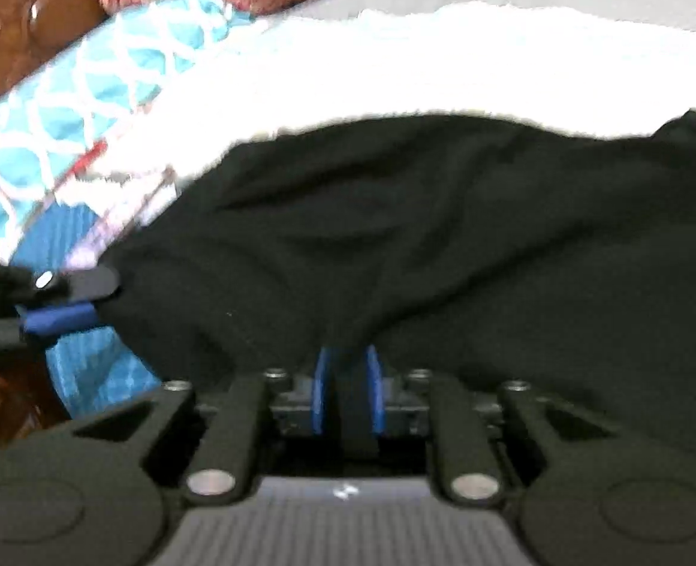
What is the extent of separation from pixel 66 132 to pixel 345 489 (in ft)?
2.255

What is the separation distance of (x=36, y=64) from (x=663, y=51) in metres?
1.067

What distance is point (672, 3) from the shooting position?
1.130ft

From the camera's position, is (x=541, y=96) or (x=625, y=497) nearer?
(x=625, y=497)

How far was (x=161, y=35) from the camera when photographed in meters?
0.651

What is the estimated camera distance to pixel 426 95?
0.362m

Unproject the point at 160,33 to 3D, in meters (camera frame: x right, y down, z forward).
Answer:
(-0.331, -0.434, 0.652)

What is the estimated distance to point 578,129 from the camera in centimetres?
27.7

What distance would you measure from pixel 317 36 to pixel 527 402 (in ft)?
2.091

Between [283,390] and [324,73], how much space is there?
0.458 meters

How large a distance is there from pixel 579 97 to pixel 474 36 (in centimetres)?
17.7

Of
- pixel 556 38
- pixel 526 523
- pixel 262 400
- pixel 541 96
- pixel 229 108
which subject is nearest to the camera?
pixel 526 523

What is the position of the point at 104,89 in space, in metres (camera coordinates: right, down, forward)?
(-0.384, -0.297, 0.580)

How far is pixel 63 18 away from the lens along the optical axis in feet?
2.318

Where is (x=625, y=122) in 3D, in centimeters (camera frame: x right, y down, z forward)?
(20.2, -11.2, 26.4)

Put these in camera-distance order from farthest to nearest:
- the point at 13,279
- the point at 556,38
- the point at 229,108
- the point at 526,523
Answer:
1. the point at 229,108
2. the point at 556,38
3. the point at 13,279
4. the point at 526,523

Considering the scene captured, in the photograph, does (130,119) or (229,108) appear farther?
(130,119)

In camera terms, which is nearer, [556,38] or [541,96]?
[541,96]

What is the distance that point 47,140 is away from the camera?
1.739 ft

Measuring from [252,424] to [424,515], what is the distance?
0.111 feet

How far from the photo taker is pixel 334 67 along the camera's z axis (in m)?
0.475

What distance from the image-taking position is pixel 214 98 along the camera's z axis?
0.564 meters

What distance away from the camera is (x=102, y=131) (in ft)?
1.904
